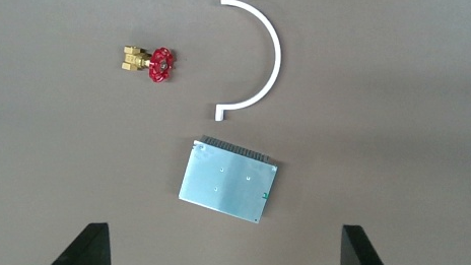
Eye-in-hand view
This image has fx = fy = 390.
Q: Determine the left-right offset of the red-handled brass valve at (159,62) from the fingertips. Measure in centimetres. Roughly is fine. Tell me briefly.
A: Roughly 12 cm left.
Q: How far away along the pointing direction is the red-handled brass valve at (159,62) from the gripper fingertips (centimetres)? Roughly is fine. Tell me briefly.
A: 41 cm from the fingertips.
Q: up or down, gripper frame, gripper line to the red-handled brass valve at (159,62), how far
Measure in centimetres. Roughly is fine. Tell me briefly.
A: Shift 8 cm up to line up.
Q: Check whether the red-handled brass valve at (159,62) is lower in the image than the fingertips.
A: No.
